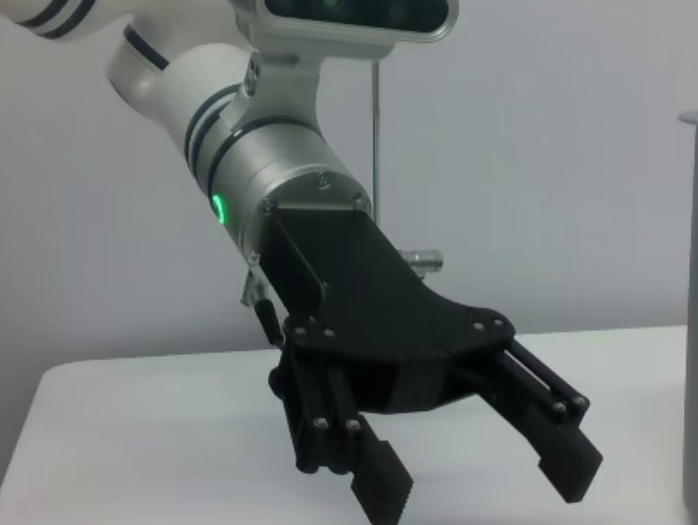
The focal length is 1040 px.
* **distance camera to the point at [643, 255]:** 86 centimetres
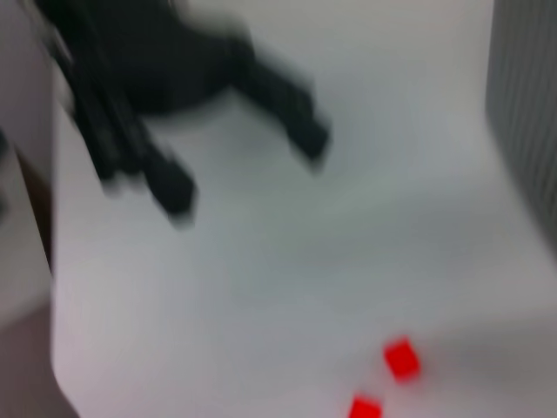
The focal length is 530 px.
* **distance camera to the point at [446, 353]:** 30 centimetres
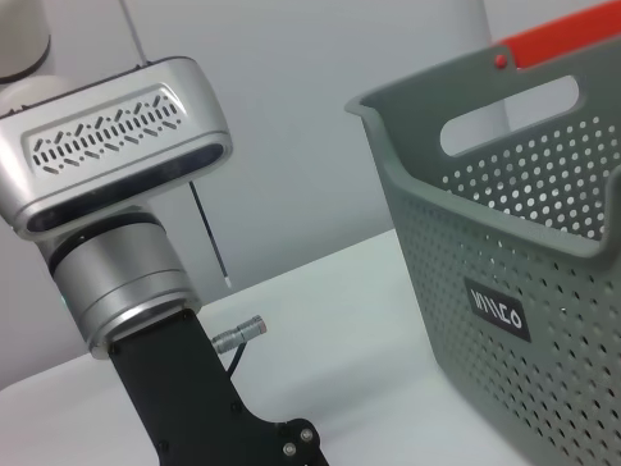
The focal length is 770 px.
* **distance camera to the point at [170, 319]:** 36 centimetres
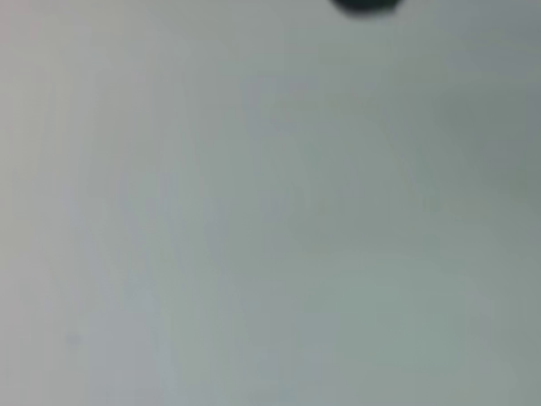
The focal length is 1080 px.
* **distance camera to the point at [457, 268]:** 28 centimetres
